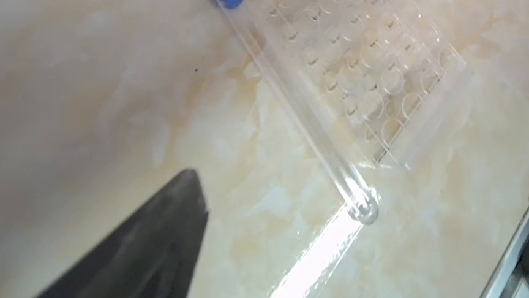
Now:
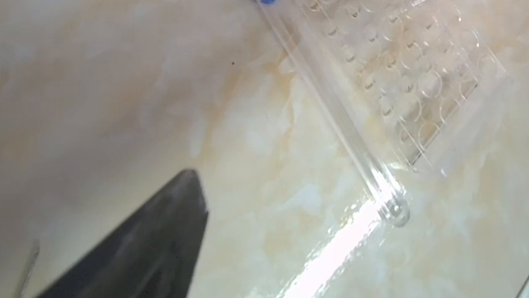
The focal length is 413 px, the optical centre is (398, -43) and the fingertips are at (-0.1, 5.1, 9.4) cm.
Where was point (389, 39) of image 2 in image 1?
[350, 40]
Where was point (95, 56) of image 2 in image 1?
[51, 66]
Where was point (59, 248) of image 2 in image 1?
[17, 266]
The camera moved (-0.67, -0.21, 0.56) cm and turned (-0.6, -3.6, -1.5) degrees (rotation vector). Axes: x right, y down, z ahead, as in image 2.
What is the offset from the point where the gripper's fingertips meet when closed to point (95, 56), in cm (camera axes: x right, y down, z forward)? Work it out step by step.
In image 1: (51, 66)
Lens distortion: small
Corrected for the turn = (51, 66) rotated by (0.6, 3.6, 1.5) degrees = (91, 48)
Shift in y = 48 - 56 = -8 px, too small to triangulate
Depth: about 19.9 cm
Right of the camera: about -14.7 cm
Down from the camera: about 4.4 cm
Offset = (right, down, depth) - fingertips = (-14.7, 4.4, 19.9) - (-0.1, 5.1, 9.4) = (-14.6, -0.7, 10.5) cm
Between the fingers? no
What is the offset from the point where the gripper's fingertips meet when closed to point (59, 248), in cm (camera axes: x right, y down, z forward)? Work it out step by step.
In image 1: (17, 266)
Lens distortion: small
Corrected for the turn = (17, 266) rotated by (0.6, 3.6, 1.5) degrees = (58, 234)
Shift in y = 234 - 248 = -14 px
Pixels from centre = 234 - (-43) = 277 px
Depth = (focal length * move down - pixels from centre * move ahead) / shift = (413 * (-0.21) - 277 * 0.56) / (-14) = (-86.73 - 155.12) / (-14) = -241.85 / (-14) = 17.3 cm
Right of the camera: about -14.3 cm
Down from the camera: about 11.4 cm
Offset = (right, down, depth) - fingertips = (-14.3, 11.4, 17.3) - (-0.1, 5.1, 9.4) = (-14.2, 6.3, 7.9) cm
Between the fingers? no
